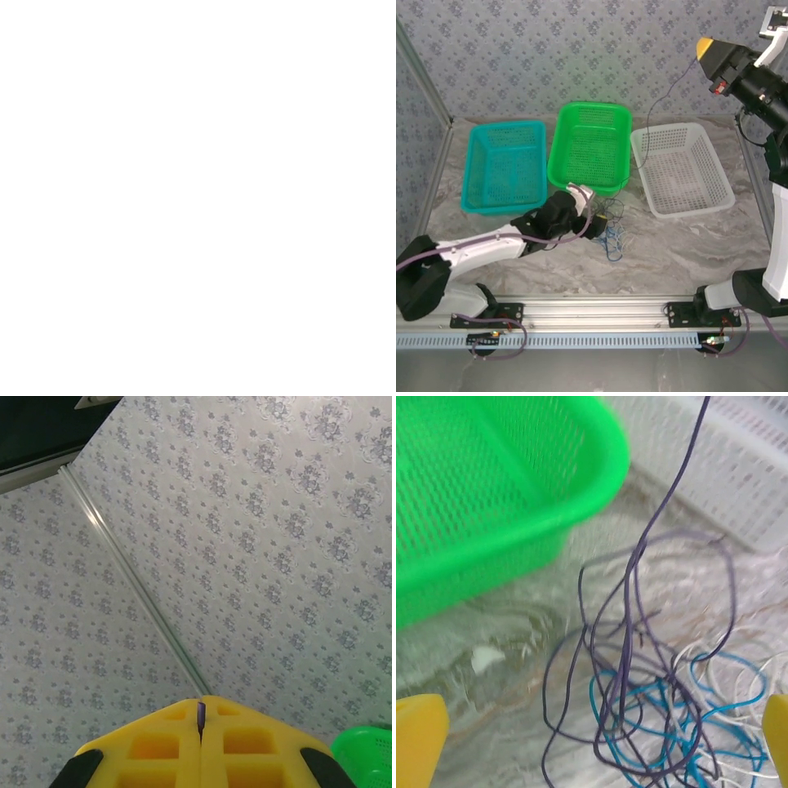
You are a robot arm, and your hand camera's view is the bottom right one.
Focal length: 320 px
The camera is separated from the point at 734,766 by 19.8 cm.
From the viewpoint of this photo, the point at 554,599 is 24.2 cm away.
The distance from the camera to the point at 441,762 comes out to 18.5 cm.
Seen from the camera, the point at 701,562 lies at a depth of 27.2 cm.
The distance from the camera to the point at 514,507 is 27.4 cm.
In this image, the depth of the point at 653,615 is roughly 24.4 cm.
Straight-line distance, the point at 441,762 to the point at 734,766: 17.8 cm.
